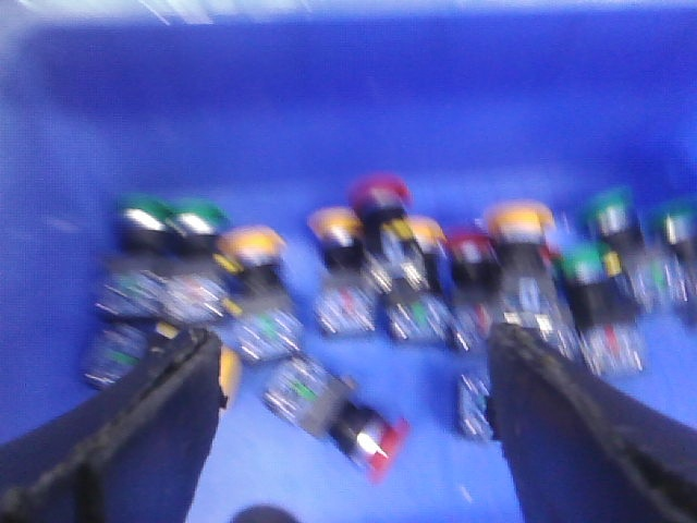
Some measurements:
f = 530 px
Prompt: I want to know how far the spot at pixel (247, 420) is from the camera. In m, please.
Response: I'd say 0.314 meters.

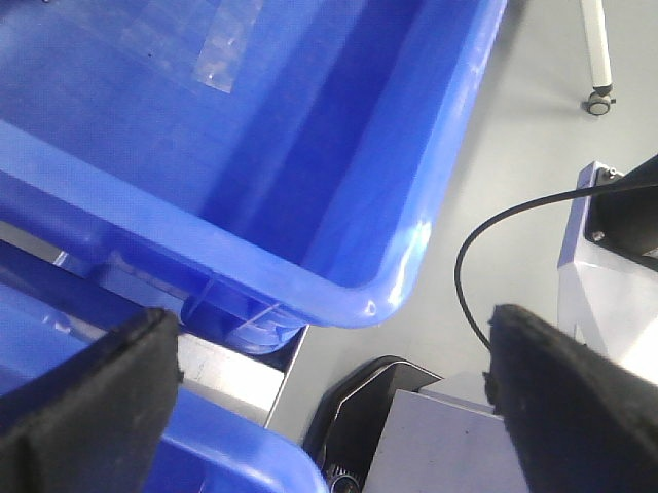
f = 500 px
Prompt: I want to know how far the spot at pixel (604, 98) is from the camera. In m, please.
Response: I'd say 1.539 meters.

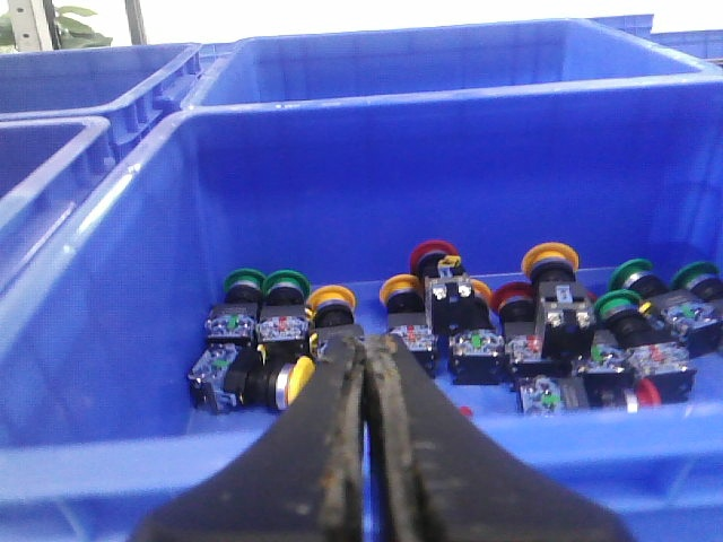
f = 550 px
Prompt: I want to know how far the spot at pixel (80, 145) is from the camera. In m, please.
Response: I'd say 0.365 meters.

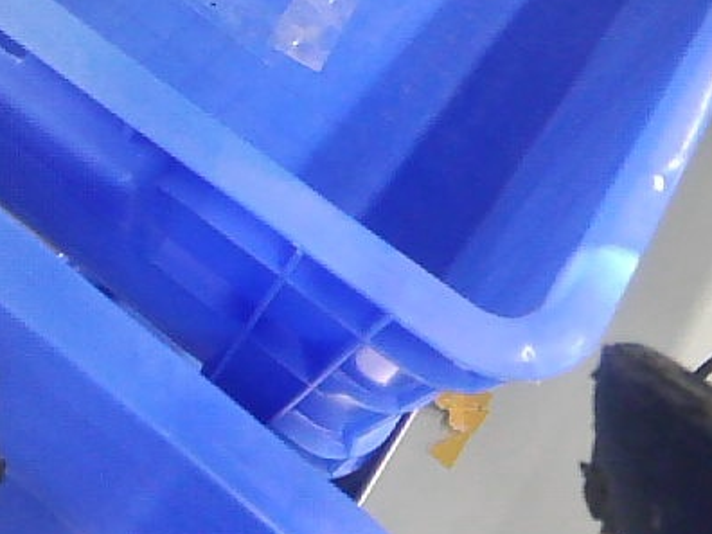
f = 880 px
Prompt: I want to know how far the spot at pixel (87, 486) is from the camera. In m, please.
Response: I'd say 0.254 meters.

